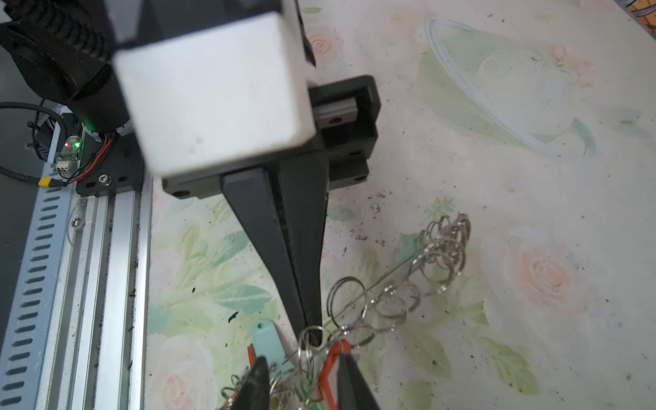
[request] Tell me if the point at 25,113 is farther away than the point at 88,343. Write 1 for yes and 0 for no.
[reply] 1
[request] depth from camera for the point at 218,239
[reply] In this image, the depth of the point at 218,239 is roughly 29.8 cm.
[request] Give the depth of the point at 114,314 relative to the camera.
[reply] The image puts the point at 114,314 at a depth of 26.4 cm.
[request] camera to the point at 496,44 distance pls
[reply] The image puts the point at 496,44 at a depth of 44.5 cm.
